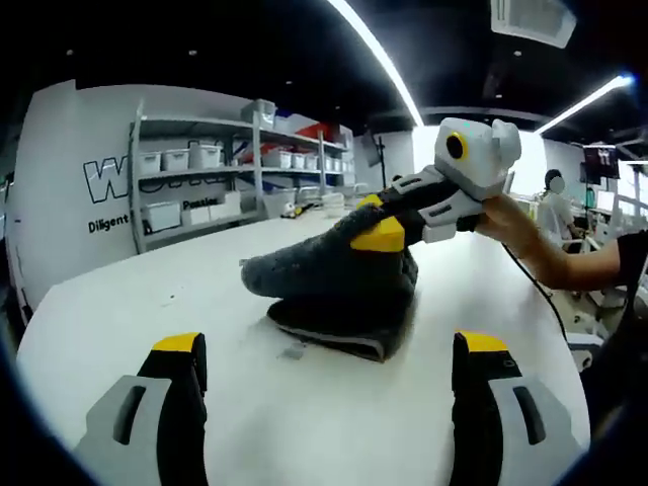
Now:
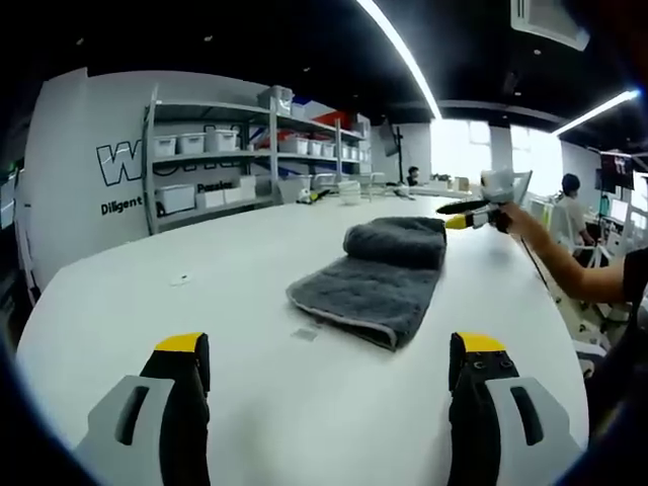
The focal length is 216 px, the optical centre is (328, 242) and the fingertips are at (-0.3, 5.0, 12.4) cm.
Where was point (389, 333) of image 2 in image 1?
[376, 346]
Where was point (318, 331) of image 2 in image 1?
[304, 350]
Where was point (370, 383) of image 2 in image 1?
[359, 397]
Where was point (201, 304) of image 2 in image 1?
[190, 323]
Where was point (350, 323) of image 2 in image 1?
[336, 340]
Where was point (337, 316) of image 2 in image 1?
[322, 334]
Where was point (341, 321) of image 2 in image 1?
[326, 339]
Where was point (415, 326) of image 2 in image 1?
[402, 337]
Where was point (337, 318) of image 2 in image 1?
[322, 336]
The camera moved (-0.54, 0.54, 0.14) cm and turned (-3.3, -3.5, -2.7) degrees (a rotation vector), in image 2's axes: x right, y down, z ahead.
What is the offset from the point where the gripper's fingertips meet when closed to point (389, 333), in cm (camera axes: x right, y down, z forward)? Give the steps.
Same point in image 1: (376, 346)
Lens distortion: small
With the camera's turn undone = (376, 346) rotated by (3.3, 3.5, 2.7) degrees = (384, 335)
Parallax in x = 384 - 389 = -5 px, too small to triangulate
Depth by eye: about 18.0 cm
Right of the camera: about 5.6 cm
Down from the camera: about 8.4 cm
From the fingertips = (right, down, depth) - fingertips = (5.6, 8.4, 18.0) - (-0.3, 5.0, 12.4) = (5.9, 3.4, 5.6) cm
Between the fingers? no
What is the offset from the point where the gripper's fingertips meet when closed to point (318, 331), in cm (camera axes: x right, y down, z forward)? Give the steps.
Same point in image 1: (304, 350)
Lens distortion: small
With the camera's turn undone = (304, 350) rotated by (3.3, 3.5, 2.7) degrees = (313, 333)
Parallax in x = 313 - 318 = -5 px, too small to triangulate
Depth by eye: about 21.2 cm
Right of the camera: about -1.0 cm
Down from the camera: about 9.3 cm
From the fingertips = (right, down, depth) - fingertips = (-1.0, 9.3, 21.2) - (-0.3, 5.0, 12.4) = (-0.7, 4.3, 8.8) cm
Between the fingers? no
